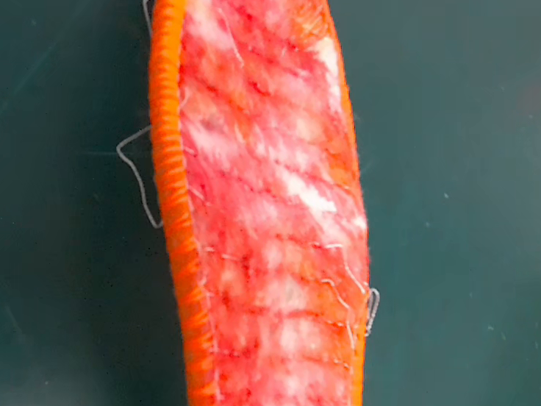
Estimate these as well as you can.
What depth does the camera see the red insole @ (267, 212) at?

It's roughly 11.4 cm from the lens.

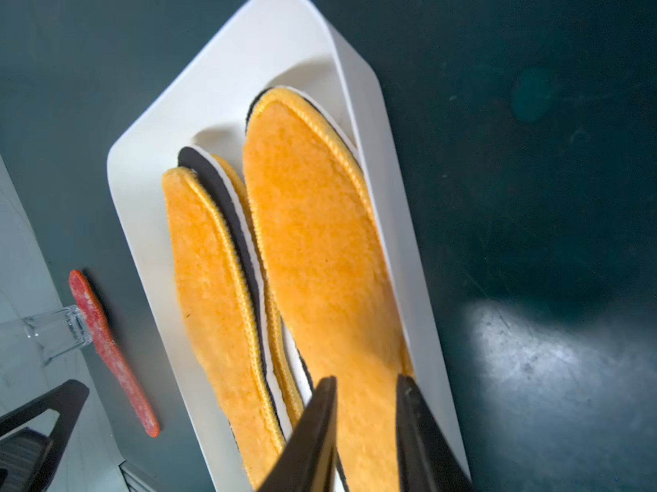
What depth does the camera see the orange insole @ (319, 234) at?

It's roughly 10.5 cm from the lens.

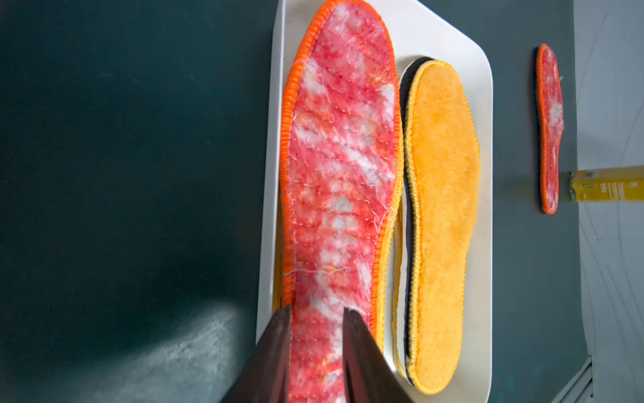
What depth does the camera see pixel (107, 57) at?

It's roughly 9.9 cm from the lens.

